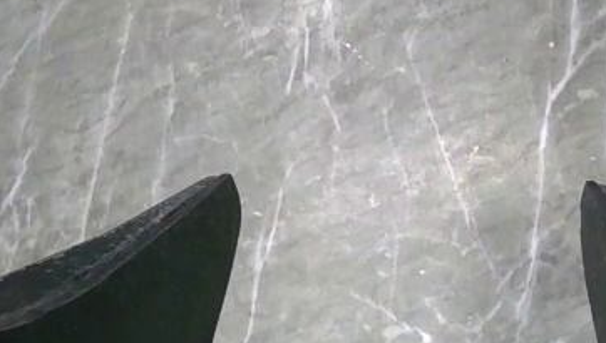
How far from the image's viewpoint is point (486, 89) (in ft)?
1.11

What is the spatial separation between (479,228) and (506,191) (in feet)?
0.07

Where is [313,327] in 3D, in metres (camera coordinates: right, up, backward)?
(0.007, -0.076, -0.369)

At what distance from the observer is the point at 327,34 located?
0.37 m

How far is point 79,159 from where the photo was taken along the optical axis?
419 mm

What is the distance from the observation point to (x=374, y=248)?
0.36m

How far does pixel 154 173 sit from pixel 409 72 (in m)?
0.15

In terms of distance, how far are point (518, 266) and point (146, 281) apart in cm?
25.6

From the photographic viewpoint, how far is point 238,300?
0.38m

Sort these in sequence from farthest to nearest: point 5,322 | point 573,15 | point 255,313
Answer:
point 255,313
point 573,15
point 5,322

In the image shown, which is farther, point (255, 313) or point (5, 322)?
point (255, 313)

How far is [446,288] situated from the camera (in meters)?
0.34

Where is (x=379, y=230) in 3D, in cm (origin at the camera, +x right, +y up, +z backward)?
(3.8, -2.8, -35.8)

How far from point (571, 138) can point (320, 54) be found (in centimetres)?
13.3

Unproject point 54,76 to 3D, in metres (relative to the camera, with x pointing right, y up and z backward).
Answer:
(-0.134, 0.054, -0.426)

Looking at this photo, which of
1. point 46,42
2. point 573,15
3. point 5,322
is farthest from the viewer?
point 46,42

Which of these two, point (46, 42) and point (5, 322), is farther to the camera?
point (46, 42)

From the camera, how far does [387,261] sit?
356 mm

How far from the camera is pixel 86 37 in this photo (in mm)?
420

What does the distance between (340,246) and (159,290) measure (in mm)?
254

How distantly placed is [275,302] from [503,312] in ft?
0.37

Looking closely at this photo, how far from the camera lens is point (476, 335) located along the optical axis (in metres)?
0.34

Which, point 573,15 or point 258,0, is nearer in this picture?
point 573,15
